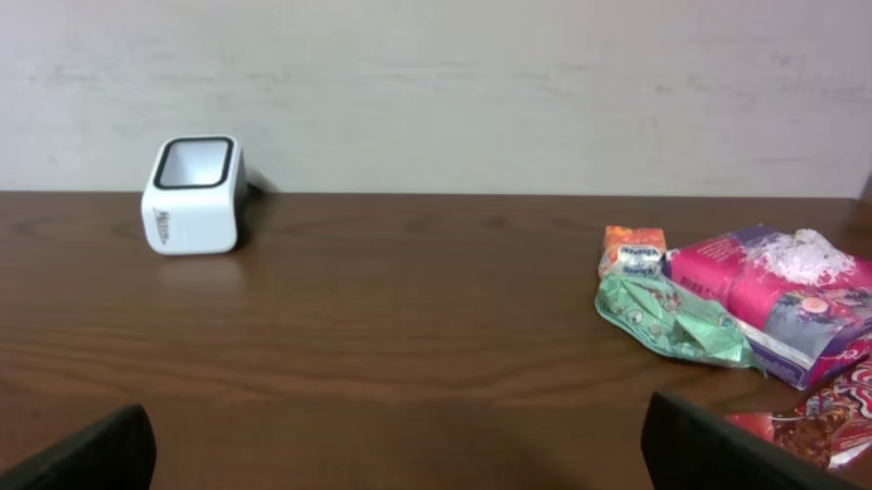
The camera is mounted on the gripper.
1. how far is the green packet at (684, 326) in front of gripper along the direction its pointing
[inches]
8.2 in in the pointing direction.
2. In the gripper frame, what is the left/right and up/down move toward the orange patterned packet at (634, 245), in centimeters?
The gripper should go 21.9 cm right and 9.2 cm down.
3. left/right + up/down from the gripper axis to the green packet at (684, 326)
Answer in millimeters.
To center the green packet at (684, 326) on the tool axis, the gripper moves 197 mm right and 100 mm down.
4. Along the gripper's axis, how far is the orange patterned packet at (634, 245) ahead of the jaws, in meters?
0.333 m more.
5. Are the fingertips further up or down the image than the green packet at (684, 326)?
In the image, the fingertips appear further down.
